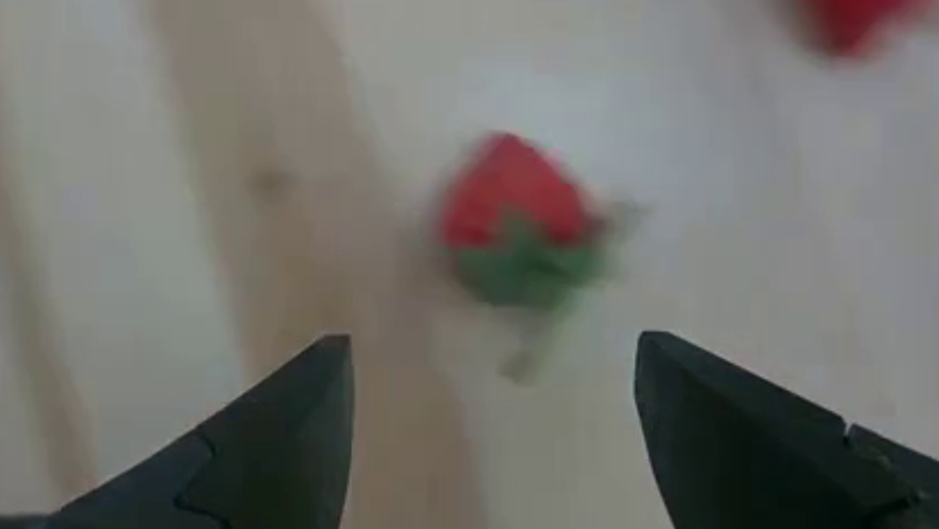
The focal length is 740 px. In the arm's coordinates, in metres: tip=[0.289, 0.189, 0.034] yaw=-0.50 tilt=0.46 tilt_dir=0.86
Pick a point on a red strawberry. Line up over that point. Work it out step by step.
Red strawberry: pixel (513, 216)
Going straight down, the gripper lands at: (450, 341)
Error right in the picture ≈ 0.006 m
Error up in the picture ≈ 0.024 m
Picture right, in the arm's axes = (cos(yaw), sin(yaw)) = (cos(-0.50), sin(-0.50)) = (0.878, -0.479)
Picture up, in the arm's axes = (-sin(yaw), cos(yaw)) = (0.479, 0.878)
Move = error right × picture right + error up × picture up = 0.006 × (0.878, -0.479) + 0.024 × (0.479, 0.878) = (0.017, 0.018) m
Target = tip + move = (0.289, 0.189) + (0.017, 0.018) = (0.306, 0.207) m
Distance to move = √(0.017² + 0.018²) = 0.025 m
Already lined up (within 0.02 m)? 0.025 ≥ 0.02, so no
